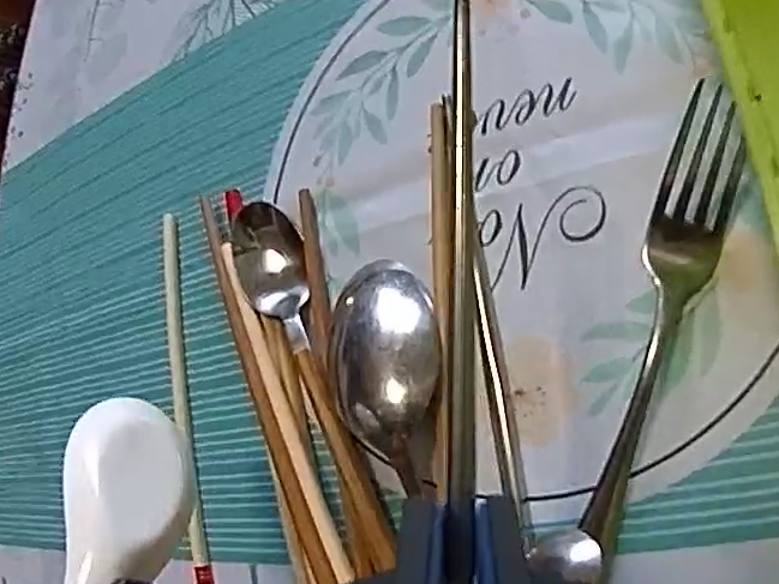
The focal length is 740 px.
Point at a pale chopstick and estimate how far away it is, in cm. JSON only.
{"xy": [177, 341], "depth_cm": 28.7}
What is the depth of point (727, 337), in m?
0.187
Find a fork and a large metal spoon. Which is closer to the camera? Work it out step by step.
Fork: pixel (675, 270), depth ≈ 19.5 cm
Large metal spoon: pixel (387, 353), depth ≈ 22.5 cm
Depths: 19.5 < 22.5
Answer: fork
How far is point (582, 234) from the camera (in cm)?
21.2
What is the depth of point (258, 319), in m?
0.257
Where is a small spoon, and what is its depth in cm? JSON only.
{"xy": [268, 257], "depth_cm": 25.3}
